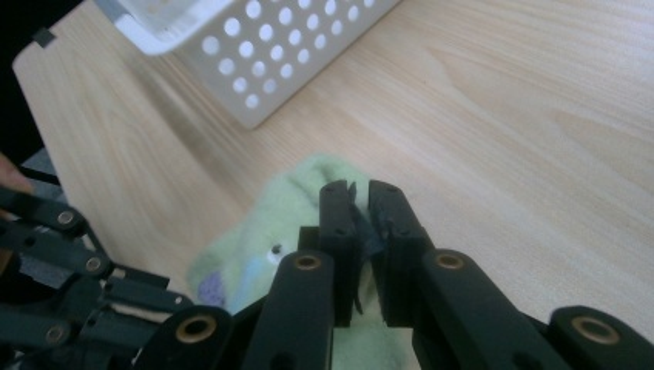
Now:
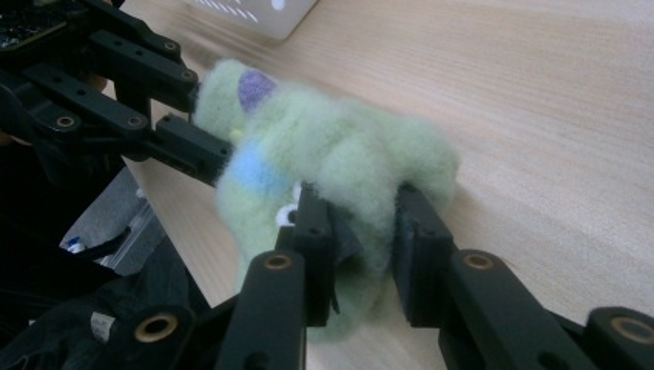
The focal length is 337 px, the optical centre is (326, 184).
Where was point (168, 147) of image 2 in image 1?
moved
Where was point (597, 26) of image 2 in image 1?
[500, 226]
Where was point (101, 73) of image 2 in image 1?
moved
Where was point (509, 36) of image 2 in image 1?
[439, 207]
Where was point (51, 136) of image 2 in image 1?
moved
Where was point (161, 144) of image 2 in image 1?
moved
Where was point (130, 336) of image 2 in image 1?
on the gripper
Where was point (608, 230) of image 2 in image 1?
out of view
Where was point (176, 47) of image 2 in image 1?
moved
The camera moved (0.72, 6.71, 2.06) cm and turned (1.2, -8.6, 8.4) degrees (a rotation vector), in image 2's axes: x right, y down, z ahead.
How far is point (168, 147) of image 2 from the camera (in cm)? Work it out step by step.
Match in image 1: it moved, so can't triangulate
Depth ≈ 13.8 cm
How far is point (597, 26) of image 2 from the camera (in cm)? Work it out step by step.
Match in image 1: (500, 226)
Lens distortion: small
Without the rotation = (500, 226) rotated by (-1.2, 8.6, -8.4) degrees = (576, 205)
Parallax in y = 205 - 26 = 179 px
Pixels from centre = 205 - 184 = 21 px
Depth = (focal length × move down - pixels from centre × move ahead) / parallax = (337 × 6.71 - 21 × 2.06) / 179 = (2261.27 - 43.26) / 179 = 2218.01 / 179 = 12.4 cm
